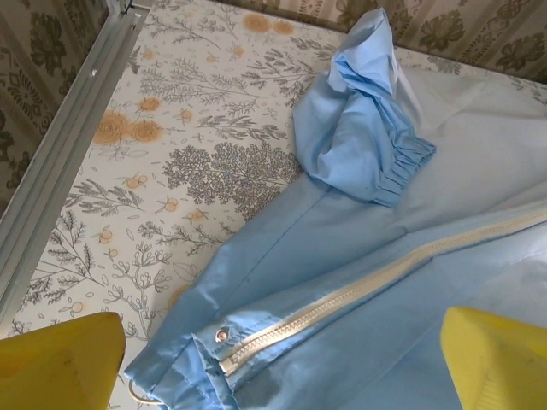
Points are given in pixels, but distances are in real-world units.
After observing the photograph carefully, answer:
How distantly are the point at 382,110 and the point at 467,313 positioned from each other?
33.2 cm

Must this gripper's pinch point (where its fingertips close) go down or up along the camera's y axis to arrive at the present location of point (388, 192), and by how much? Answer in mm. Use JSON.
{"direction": "up", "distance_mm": 48}

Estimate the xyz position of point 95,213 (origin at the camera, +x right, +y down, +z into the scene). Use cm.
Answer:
(-18.0, 0.8, 32.9)

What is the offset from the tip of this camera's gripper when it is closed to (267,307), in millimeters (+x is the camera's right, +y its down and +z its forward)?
(-8, 45, 165)

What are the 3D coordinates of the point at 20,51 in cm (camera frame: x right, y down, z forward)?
(-27.0, -16.2, 34.7)

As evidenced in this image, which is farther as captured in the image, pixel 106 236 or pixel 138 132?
pixel 138 132

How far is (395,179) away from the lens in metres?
0.358

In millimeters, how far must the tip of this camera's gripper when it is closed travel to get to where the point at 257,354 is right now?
174

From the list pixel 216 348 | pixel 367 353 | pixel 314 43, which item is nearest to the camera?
pixel 216 348

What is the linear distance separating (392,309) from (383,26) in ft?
0.913

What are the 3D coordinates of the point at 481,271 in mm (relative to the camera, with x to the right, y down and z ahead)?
(213, 68, 343)

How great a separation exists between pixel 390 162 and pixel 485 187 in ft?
0.406

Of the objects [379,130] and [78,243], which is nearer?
[78,243]

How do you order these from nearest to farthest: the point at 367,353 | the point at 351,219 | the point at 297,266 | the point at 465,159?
1. the point at 367,353
2. the point at 297,266
3. the point at 351,219
4. the point at 465,159

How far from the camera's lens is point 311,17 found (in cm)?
52.5

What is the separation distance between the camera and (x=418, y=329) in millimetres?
306

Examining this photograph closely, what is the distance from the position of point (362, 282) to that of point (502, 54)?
0.504 metres

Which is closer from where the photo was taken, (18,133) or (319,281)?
(319,281)

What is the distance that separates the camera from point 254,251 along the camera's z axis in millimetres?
310

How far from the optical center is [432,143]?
15.82 inches

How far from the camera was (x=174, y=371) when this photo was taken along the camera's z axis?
24.7 cm

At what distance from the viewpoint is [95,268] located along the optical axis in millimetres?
308

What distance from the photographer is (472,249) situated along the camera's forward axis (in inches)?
13.33

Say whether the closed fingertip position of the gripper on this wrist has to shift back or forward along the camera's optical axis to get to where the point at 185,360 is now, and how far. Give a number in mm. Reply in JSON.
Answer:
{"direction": "forward", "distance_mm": 158}

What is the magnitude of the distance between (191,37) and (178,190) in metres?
0.236

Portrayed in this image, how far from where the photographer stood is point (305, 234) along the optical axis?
328 mm

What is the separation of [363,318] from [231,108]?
28.5 cm
